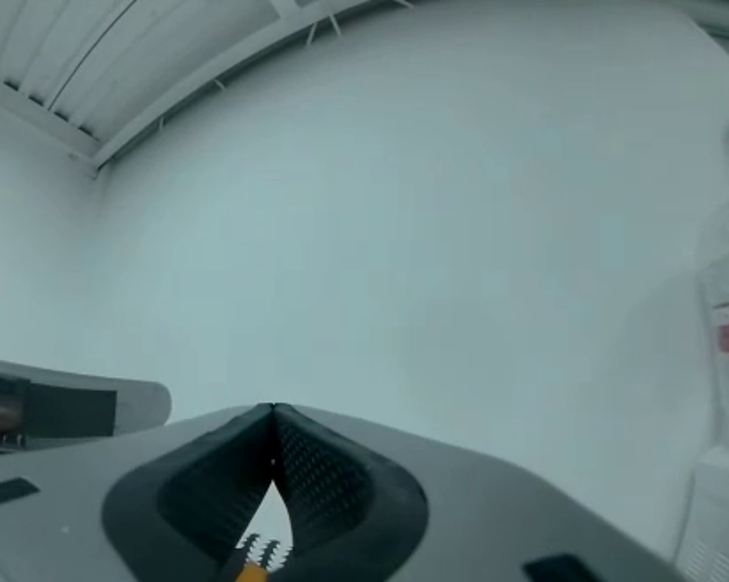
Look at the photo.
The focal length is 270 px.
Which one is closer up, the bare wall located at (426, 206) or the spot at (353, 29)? The bare wall located at (426, 206)
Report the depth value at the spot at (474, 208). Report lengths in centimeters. 68.1 centimeters
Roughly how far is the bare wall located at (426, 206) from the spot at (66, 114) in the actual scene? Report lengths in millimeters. 2378 millimeters
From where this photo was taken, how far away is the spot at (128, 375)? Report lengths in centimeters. 79.7 centimeters
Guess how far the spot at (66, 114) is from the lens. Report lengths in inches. 34.2 inches
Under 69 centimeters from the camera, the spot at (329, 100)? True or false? False
